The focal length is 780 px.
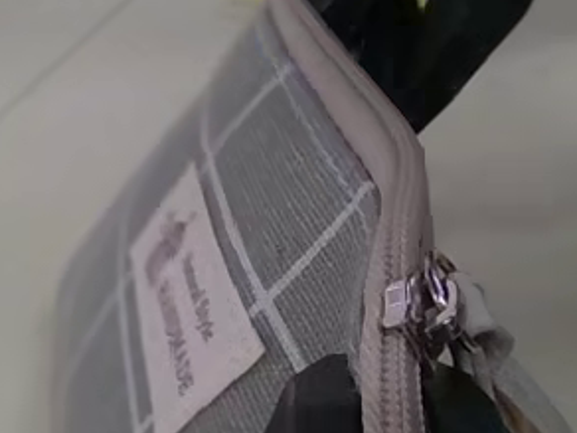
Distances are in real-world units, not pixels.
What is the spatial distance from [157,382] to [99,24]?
1.041 ft

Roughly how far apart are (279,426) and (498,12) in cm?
11.0

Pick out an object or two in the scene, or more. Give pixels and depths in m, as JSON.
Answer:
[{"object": "metal zipper slider", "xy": [427, 301], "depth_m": 0.081}]

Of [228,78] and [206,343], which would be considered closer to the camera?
[206,343]

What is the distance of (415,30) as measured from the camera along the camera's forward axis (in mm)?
165

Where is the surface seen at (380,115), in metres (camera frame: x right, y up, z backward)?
(0.014, 0.015, -0.121)

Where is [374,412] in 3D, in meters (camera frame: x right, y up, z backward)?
(0.008, -0.018, -0.071)

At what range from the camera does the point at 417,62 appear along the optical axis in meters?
0.162

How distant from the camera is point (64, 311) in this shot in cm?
21.8

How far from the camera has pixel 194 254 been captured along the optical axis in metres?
0.153

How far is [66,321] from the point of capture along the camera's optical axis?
21.0cm

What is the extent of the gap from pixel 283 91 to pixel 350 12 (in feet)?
0.094

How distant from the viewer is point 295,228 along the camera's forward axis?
0.414 feet

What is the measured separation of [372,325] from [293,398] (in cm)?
1.2

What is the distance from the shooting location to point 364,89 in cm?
12.9

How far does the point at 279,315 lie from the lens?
0.393 ft

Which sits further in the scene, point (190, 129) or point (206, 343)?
point (190, 129)
